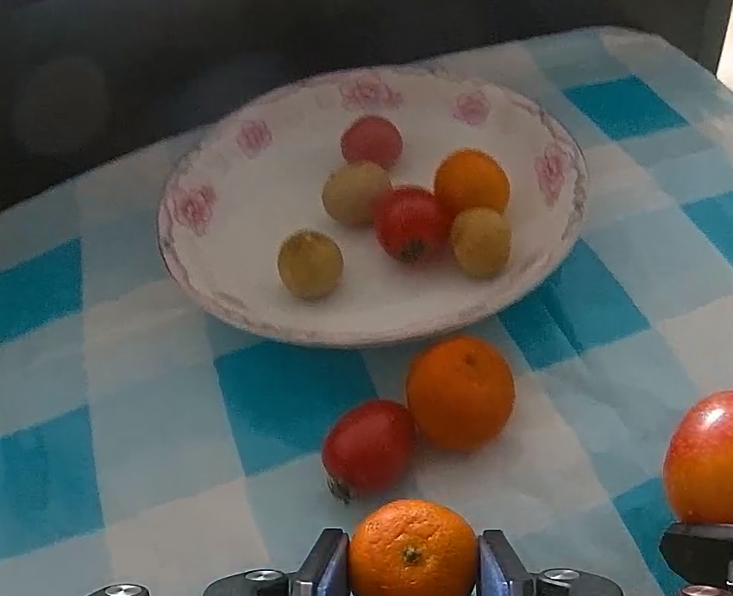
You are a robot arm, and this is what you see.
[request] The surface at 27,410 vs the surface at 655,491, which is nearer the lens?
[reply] surface at 655,491
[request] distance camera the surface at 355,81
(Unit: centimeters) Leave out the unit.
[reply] 32.7
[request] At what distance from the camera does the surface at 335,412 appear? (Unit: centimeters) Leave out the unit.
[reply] 23.0
